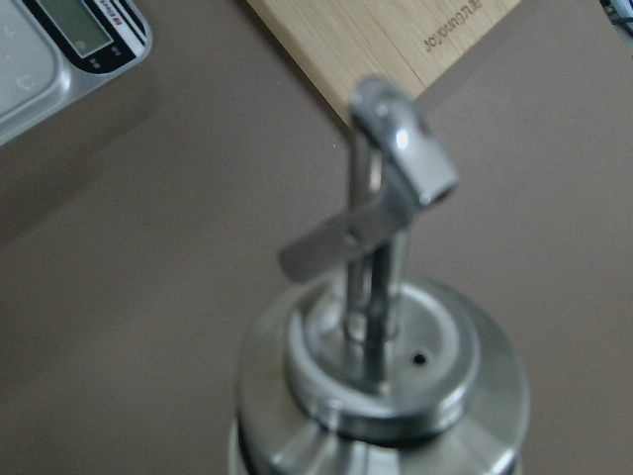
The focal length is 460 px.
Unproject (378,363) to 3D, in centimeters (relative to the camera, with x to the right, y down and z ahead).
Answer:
(1.6, 3.5, 12.4)

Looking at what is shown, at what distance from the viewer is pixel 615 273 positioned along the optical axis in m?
0.428

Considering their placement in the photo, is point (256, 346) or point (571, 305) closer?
point (256, 346)

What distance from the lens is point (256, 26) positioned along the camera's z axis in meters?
0.322

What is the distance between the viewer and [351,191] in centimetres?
10.8

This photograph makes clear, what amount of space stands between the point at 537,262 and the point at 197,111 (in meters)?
0.306

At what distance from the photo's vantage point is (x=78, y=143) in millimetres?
280

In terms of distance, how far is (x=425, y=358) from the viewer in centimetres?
12.6

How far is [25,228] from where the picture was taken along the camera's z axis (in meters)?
0.269

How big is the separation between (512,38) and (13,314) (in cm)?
43.2

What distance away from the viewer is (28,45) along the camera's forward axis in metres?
0.241

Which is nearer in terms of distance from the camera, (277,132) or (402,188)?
(402,188)

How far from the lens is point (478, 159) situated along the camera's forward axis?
0.381 meters

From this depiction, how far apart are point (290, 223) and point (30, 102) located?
0.168m

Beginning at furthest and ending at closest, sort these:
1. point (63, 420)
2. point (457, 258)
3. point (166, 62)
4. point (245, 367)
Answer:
point (457, 258), point (166, 62), point (63, 420), point (245, 367)

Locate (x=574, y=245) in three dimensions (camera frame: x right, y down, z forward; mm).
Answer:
(231, 9, 412)

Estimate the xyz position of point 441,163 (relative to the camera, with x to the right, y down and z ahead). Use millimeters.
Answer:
(26, -15, 98)

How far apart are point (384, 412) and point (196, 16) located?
29.0 cm

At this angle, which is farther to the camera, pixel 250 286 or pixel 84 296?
pixel 250 286

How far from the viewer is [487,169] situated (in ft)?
1.258

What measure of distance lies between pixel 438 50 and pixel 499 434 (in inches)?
12.06

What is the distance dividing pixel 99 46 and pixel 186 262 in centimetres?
13.9

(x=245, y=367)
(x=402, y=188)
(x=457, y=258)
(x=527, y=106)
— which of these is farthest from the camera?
(x=527, y=106)
